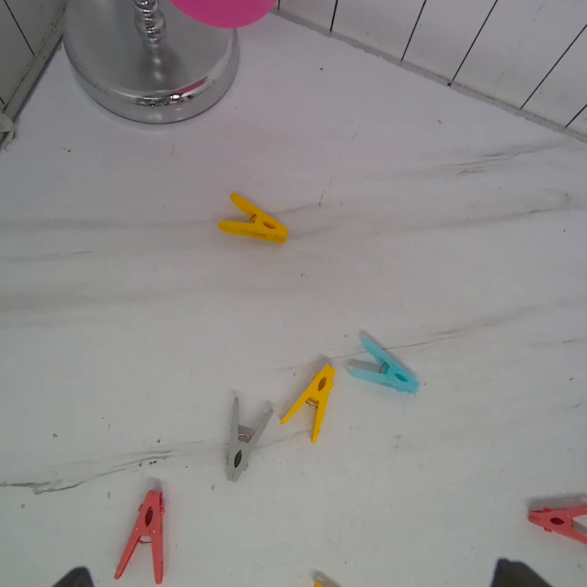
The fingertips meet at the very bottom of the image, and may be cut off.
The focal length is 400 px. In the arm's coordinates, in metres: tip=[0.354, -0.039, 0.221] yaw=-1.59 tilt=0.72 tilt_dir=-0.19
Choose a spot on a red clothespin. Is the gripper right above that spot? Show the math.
Red clothespin: at (148, 528)
Spot straight below the gripper: (240, 495)
Error right in the picture ≈ -0.063 m
Error up in the picture ≈ -0.018 m
Picture right, in the arm's axes = (cos(yaw), sin(yaw)) = (cos(-1.59), sin(-1.59)) = (-0.019, -1.000)
Picture up, in the arm's axes = (-sin(yaw), cos(yaw)) = (1.000, -0.019)
Move = error right · picture right + error up · picture up = -0.063 · (-0.019, -1.000) + (-0.018) · (1.000, -0.019) = (-0.017, 0.063) m
Goal = tip + move = (0.354, -0.039) + (-0.017, 0.063) = (0.337, 0.024) m
Distance to move = √((-0.017)² + 0.063²) = 0.065 m
Lined up (within 0.02 m)? 0.065 ≥ 0.02, so no
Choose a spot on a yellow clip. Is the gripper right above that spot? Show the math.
Yellow clip: at (264, 227)
Spot straight below the gripper: (240, 495)
Error right in the picture ≈ 0.015 m
Error up in the picture ≈ 0.197 m
Picture right, in the arm's axes = (cos(yaw), sin(yaw)) = (cos(-1.59), sin(-1.59)) = (-0.019, -1.000)
Picture up, in the arm's axes = (-sin(yaw), cos(yaw)) = (1.000, -0.019)
Move = error right · picture right + error up · picture up = 0.015 · (-0.019, -1.000) + 0.197 · (1.000, -0.019) = (0.197, -0.019) m
Goal = tip + move = (0.354, -0.039) + (0.197, -0.019) = (0.551, -0.058) m
Distance to move = √(0.197² + (-0.019)²) = 0.198 m
Lined up (within 0.02 m)? 0.198 ≥ 0.02, so no
